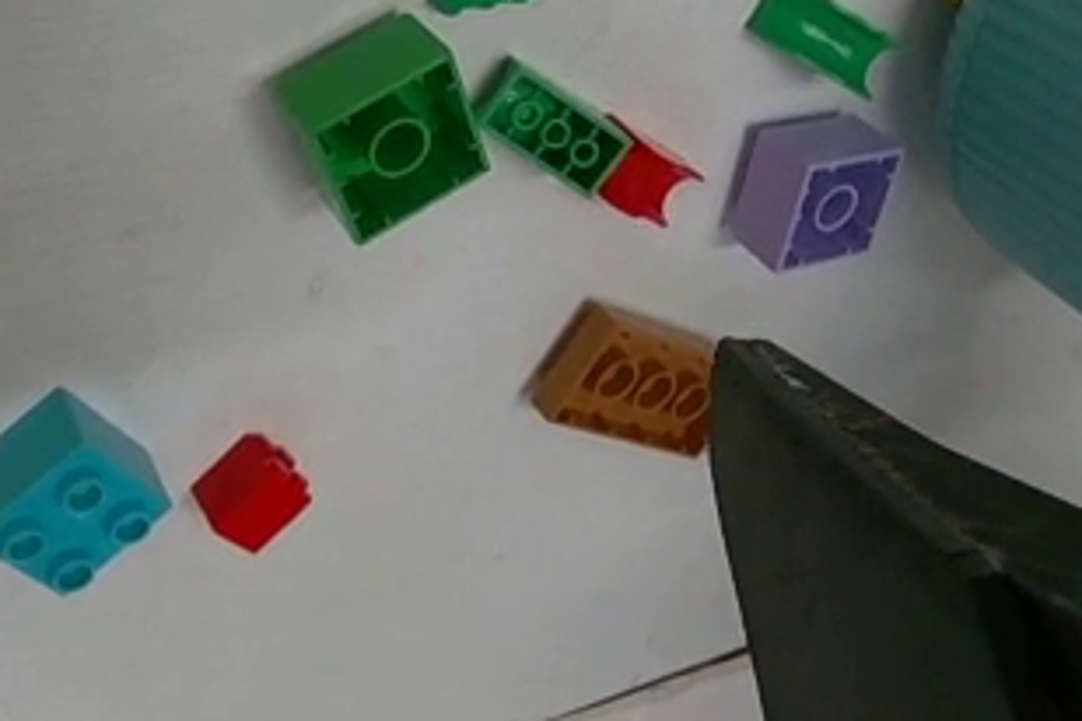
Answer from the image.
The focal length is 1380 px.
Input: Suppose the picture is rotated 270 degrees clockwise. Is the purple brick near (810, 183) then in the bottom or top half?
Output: Top
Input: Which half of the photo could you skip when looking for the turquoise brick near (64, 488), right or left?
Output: Right
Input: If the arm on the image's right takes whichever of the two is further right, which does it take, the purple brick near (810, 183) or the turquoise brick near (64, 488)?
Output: The purple brick
